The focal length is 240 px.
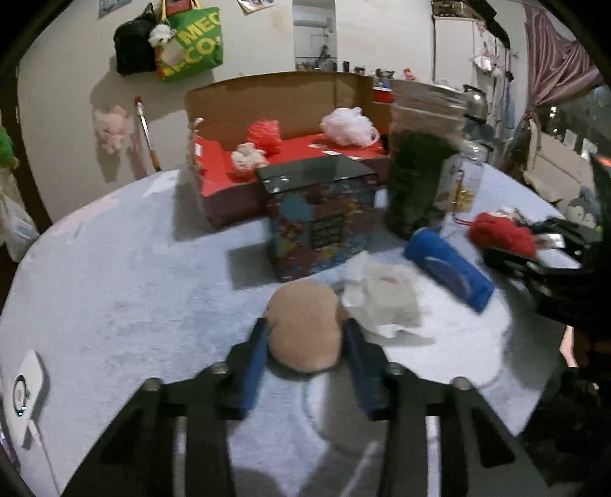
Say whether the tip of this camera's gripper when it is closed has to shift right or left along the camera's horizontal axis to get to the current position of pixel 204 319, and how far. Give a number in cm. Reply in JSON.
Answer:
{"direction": "left", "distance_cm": 6.2}

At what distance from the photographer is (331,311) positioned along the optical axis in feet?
0.373

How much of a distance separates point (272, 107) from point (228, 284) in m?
0.367

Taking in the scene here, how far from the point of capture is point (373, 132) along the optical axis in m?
0.352

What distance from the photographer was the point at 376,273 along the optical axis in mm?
142

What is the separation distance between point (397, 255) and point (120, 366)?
0.688ft

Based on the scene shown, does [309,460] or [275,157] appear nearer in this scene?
[309,460]

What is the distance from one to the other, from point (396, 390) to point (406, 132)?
0.154 m

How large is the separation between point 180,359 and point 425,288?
16.1 cm

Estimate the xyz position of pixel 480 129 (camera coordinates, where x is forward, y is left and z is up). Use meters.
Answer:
(1.023, -1.153, 0.897)

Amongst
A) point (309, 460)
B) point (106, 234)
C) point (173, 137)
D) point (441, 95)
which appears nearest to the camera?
point (309, 460)

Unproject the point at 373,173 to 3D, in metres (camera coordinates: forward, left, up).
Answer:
(0.126, -0.039, 0.053)

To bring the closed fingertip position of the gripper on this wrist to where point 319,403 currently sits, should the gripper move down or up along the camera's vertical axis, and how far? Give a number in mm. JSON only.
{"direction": "down", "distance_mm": 31}

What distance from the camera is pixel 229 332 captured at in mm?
126

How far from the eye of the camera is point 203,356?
4.50 inches

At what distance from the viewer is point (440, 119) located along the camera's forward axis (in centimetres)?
11.1

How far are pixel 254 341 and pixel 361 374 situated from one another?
47 millimetres

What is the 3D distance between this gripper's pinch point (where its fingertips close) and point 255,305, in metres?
0.034

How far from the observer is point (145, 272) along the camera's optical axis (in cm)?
16.3

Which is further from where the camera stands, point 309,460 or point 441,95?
point 441,95

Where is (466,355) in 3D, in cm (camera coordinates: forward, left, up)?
(10.6, -9.4, -5.2)

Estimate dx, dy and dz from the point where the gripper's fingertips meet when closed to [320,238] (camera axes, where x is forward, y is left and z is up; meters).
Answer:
(0.012, -0.009, 0.051)

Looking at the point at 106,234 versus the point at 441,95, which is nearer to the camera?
the point at 441,95

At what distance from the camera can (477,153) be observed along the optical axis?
170mm

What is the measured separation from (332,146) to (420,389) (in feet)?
1.253

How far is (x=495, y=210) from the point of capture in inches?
8.68

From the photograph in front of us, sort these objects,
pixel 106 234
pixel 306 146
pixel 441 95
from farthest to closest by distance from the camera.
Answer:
pixel 306 146
pixel 106 234
pixel 441 95
